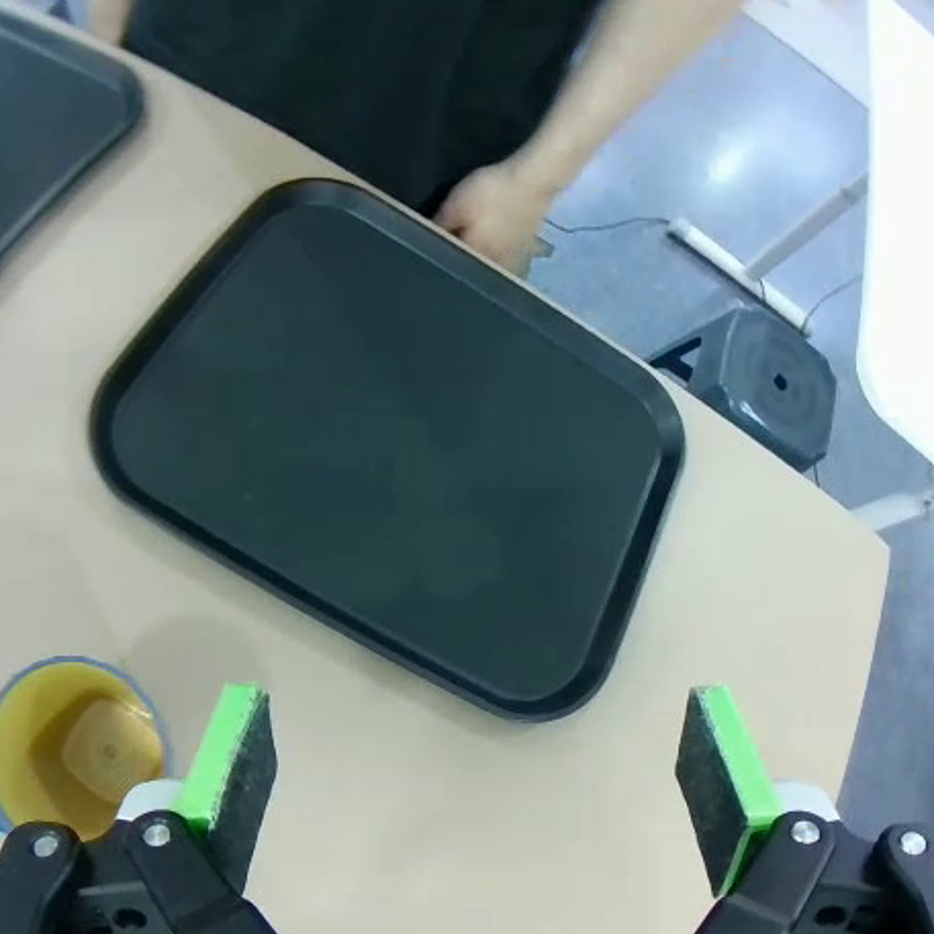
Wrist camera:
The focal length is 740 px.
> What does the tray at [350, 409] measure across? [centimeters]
33.9 centimeters
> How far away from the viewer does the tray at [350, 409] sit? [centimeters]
43.0 centimeters
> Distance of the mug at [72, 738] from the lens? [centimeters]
25.0 centimeters
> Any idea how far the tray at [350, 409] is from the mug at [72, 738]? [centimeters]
24.7 centimeters
